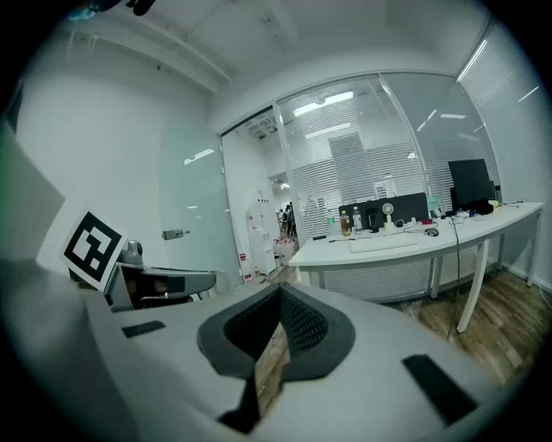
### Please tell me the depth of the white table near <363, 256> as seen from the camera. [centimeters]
52.8 cm

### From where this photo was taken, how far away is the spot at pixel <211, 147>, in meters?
1.484 m

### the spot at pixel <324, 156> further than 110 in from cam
no

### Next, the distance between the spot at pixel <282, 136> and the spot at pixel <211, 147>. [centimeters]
95.0 cm

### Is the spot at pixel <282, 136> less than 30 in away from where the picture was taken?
no

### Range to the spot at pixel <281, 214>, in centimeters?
424.5 cm

